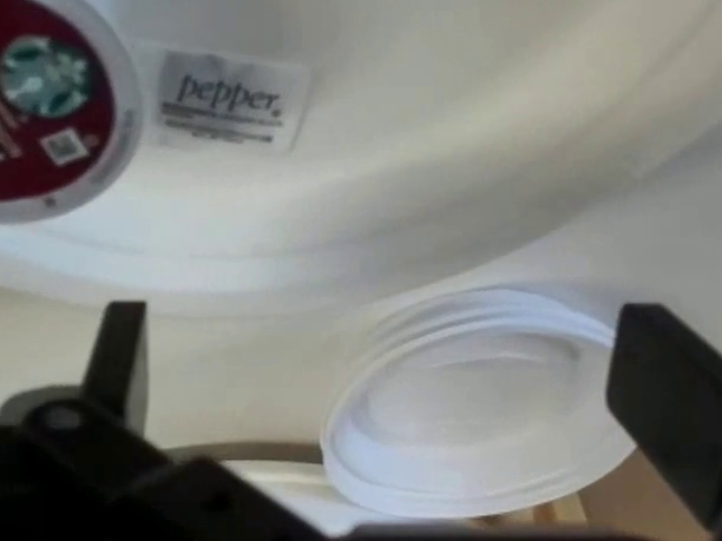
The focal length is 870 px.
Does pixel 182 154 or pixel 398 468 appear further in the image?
pixel 398 468

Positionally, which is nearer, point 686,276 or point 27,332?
point 27,332

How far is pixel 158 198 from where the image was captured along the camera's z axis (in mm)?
194

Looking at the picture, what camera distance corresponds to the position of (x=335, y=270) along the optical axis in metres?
0.205

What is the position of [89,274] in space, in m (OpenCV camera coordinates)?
(-0.062, 0.001, 0.190)

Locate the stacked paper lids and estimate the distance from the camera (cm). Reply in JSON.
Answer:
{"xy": [478, 423], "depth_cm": 28.9}

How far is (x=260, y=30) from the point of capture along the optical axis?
0.570ft

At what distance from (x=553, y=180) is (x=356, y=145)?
4.3cm

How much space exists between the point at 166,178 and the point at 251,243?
2.5 centimetres

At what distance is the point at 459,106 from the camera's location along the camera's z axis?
0.194 m

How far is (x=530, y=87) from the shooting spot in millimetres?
191

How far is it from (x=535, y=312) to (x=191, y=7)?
127 mm

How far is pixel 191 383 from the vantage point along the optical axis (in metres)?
0.259

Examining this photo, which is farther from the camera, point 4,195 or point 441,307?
point 441,307

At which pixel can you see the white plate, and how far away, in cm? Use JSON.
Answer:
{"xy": [444, 4], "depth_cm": 17.7}

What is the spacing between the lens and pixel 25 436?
0.107 m

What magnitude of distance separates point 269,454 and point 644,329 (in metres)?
0.163

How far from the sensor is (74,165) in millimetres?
136

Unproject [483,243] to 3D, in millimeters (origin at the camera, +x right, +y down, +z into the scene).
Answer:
(27, -6, 204)
